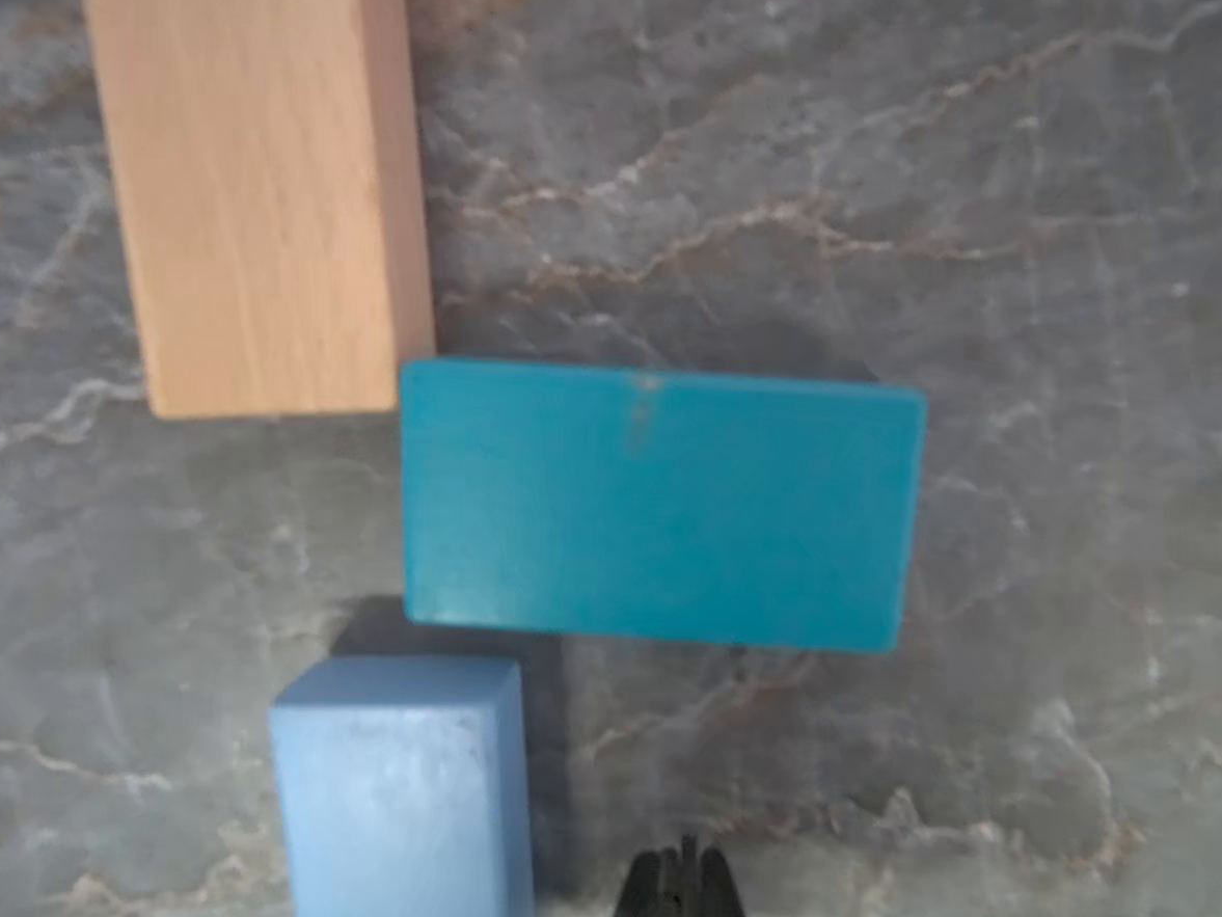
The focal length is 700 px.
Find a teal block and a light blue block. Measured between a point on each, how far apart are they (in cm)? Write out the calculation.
Teal block: pixel (613, 503), depth ≈ 8.2 cm
Light blue block: pixel (398, 736), depth ≈ 8.7 cm
Gap across the image ≈ 3.8 cm
Depth gap = 8.7 - 8.2 = 0.5 cm
Straight-line distance = √(gap across the image² + depth gap²) = √(3.8² + 0.5²) = 3.8 cm
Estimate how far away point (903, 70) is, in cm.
8.6
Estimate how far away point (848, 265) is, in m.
0.09
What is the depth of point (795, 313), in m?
0.09
